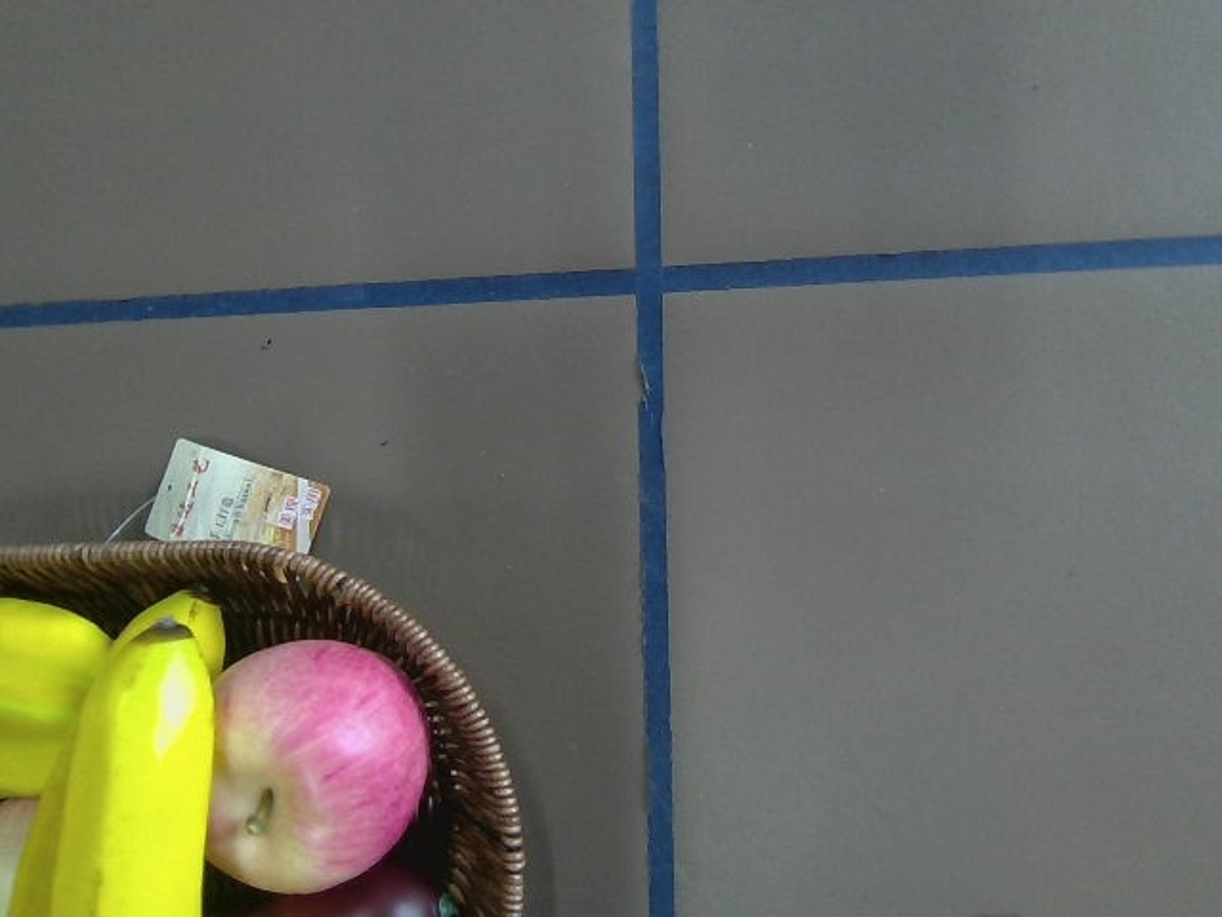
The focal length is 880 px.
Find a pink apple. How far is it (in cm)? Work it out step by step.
Pixel: (319, 772)
Endpoints: (216, 761), (426, 773)
Size in pixels = sqrt((426 - 216)^2 + (773 - 761)^2) = 210 px
True size: about 6.8 cm
Depth = focal length * true size / size in pixels = 880 * 6.8 / 210 = 28.5 cm
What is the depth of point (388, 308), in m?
0.357
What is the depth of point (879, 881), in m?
0.333
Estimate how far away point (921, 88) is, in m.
0.321
